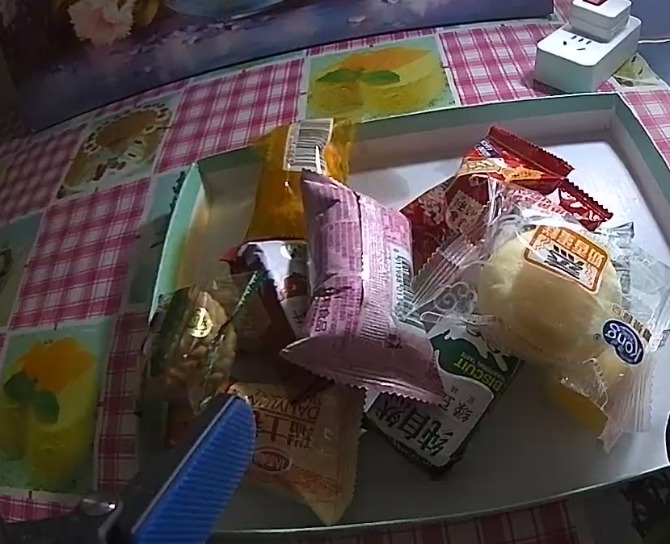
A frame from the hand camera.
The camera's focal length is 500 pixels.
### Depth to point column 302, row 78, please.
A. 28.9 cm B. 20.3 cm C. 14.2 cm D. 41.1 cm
D.

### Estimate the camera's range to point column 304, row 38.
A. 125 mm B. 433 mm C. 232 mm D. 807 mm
B.

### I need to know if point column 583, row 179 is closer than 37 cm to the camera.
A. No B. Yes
B.

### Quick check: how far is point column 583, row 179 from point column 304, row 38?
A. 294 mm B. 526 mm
A.

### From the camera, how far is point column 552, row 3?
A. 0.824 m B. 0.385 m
B.

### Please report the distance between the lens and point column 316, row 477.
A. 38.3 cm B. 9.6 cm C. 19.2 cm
C.

